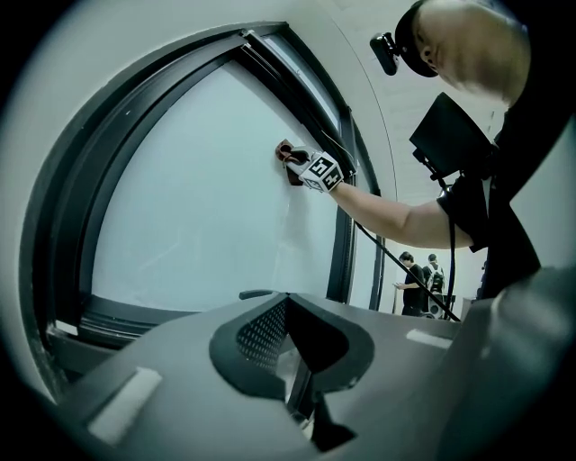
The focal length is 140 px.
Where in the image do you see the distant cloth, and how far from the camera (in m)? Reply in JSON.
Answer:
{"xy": [286, 158], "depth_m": 0.397}

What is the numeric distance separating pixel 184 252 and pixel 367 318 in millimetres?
296

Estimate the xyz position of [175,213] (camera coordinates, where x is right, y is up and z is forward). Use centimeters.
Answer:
(-21.6, 2.7, 21.5)

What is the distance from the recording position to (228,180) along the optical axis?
0.298 m

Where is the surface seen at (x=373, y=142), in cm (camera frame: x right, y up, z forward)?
(107.9, 107.6, 138.1)

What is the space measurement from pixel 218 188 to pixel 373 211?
0.401 m

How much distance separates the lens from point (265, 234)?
377 millimetres

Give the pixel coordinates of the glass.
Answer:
(198, 199)

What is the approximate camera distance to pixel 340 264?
0.657 meters

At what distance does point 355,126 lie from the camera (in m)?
1.206

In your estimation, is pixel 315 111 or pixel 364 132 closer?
pixel 315 111

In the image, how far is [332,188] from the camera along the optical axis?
1.268 feet

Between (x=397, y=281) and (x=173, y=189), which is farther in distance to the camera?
(x=397, y=281)

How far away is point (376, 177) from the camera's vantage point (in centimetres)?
195.9

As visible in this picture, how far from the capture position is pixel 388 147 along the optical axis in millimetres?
1382

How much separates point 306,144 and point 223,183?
0.443 m

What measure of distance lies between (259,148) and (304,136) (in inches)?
11.68

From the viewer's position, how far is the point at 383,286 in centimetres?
241.0

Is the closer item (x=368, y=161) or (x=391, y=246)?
(x=368, y=161)
